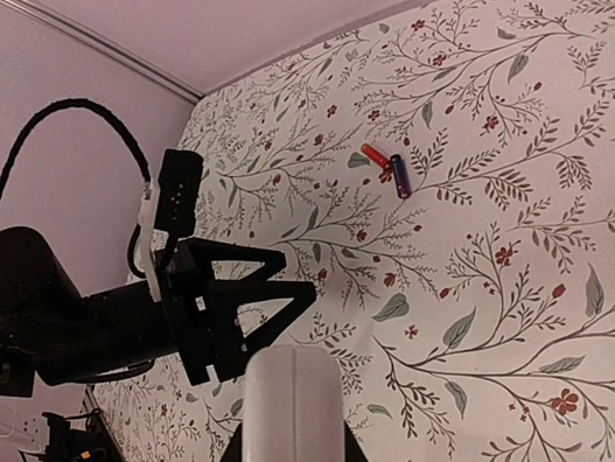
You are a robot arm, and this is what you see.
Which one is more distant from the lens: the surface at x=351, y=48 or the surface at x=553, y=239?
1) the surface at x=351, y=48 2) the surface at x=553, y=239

1)

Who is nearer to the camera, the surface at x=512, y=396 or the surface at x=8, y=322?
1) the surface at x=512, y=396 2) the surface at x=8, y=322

2)

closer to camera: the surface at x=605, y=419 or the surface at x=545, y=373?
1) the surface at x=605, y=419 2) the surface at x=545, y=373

1)

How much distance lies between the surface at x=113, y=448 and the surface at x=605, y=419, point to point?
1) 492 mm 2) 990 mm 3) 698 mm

3)

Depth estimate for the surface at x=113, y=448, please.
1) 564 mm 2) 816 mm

1)

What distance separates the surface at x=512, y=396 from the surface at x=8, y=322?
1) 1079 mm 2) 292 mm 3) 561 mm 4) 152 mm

2)

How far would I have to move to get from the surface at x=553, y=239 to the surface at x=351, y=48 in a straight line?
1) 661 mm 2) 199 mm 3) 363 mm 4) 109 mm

3)

